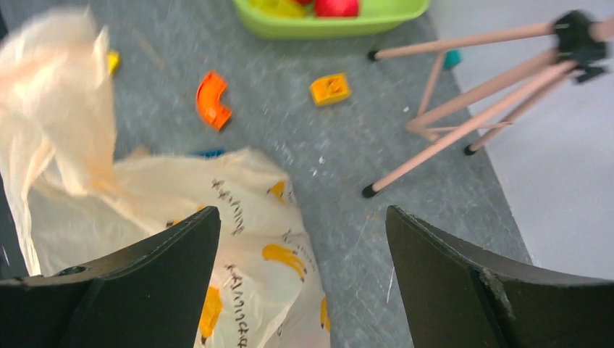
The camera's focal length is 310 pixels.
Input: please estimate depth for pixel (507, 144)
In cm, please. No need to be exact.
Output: 59 cm
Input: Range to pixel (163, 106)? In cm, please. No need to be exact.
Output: 45 cm
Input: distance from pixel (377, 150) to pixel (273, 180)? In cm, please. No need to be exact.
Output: 25 cm
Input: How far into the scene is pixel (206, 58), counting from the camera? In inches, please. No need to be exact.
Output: 19 in
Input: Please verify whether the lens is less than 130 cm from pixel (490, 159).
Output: Yes
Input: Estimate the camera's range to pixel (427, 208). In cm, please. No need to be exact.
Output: 56 cm
